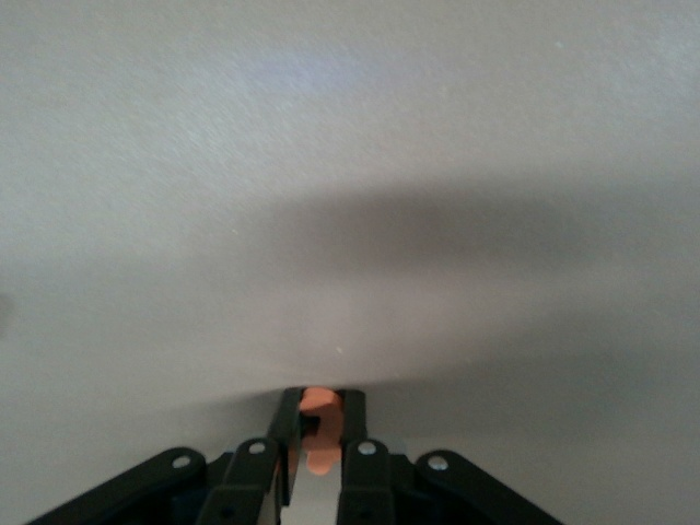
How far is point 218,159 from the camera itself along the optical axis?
0.470ft

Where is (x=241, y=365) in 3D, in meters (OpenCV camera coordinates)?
(-0.042, 0.038, 0.158)

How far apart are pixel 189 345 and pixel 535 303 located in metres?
0.126

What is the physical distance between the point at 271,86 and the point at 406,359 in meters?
0.105

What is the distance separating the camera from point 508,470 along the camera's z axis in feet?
0.533

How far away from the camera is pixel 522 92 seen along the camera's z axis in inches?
5.32

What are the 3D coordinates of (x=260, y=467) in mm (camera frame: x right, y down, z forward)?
(-24, 53, 109)

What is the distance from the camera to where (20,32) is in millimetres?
138

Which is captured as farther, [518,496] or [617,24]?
[617,24]

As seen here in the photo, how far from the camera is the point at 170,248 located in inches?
5.91

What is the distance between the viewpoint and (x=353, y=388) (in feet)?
0.518

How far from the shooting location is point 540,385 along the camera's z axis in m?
0.155

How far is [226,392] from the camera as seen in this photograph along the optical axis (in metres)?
0.161

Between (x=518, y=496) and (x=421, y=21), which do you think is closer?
(x=518, y=496)

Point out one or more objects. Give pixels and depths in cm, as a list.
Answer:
- small orange letter (317, 421): 15.3 cm

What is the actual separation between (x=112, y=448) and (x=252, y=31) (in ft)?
0.542

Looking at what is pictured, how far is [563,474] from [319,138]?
0.509 ft

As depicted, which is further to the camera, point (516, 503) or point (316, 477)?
point (316, 477)
